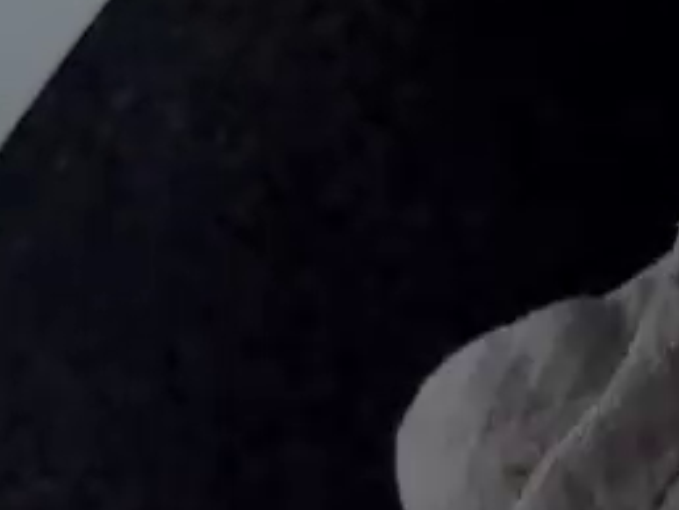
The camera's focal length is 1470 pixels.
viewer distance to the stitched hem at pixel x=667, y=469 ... 14.1 cm
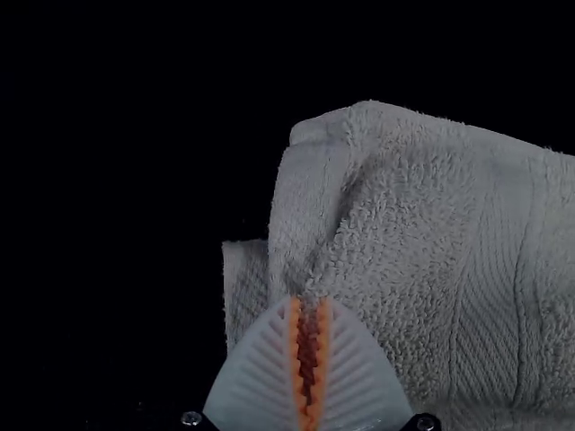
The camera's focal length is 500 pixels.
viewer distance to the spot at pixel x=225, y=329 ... 15.5 cm
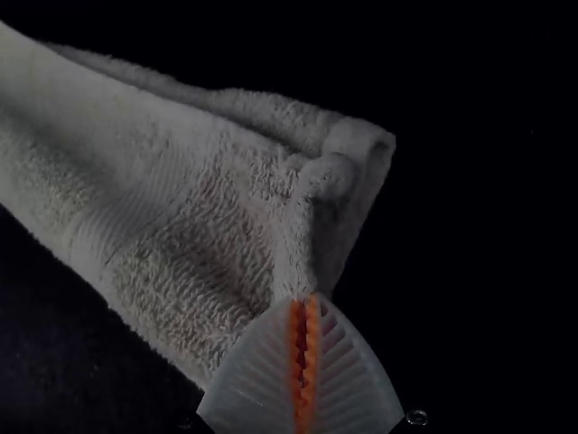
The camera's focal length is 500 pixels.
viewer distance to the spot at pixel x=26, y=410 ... 23.9 cm
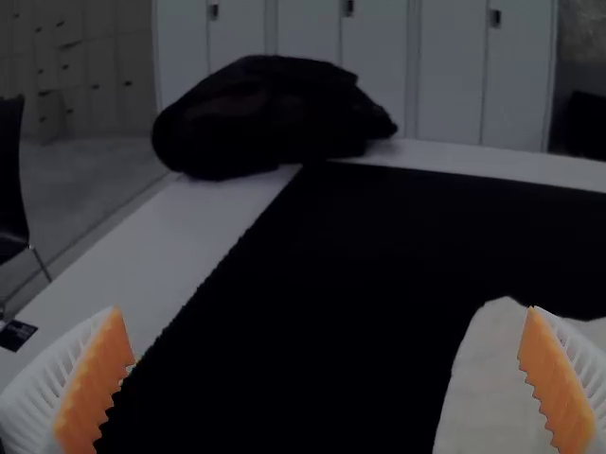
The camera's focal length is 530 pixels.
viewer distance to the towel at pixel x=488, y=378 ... 39.7 cm
